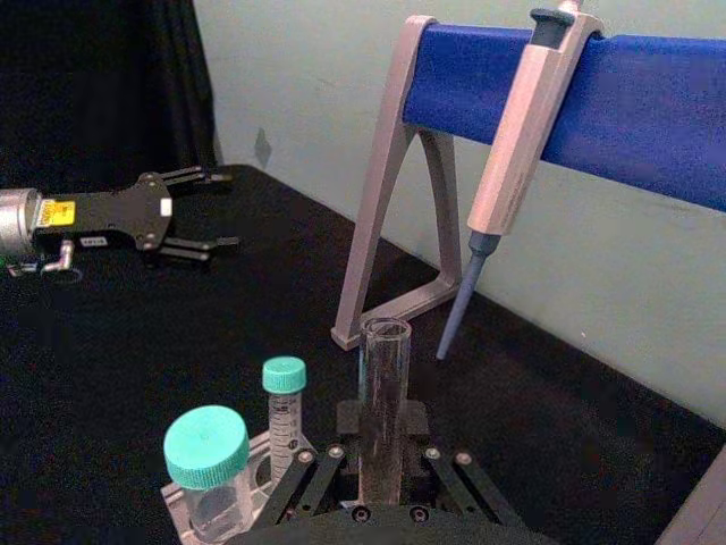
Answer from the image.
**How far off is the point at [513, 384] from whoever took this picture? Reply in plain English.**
Somewhere near 38.3 centimetres.

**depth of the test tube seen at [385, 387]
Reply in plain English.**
It's roughly 13.9 centimetres from the lens.

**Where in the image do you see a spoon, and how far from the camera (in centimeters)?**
This photo doesn't show any spoon.

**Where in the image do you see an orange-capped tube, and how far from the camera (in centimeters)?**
This image doesn't seem to have an orange-capped tube in it.

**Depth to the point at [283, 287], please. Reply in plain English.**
It's about 50.9 centimetres away.

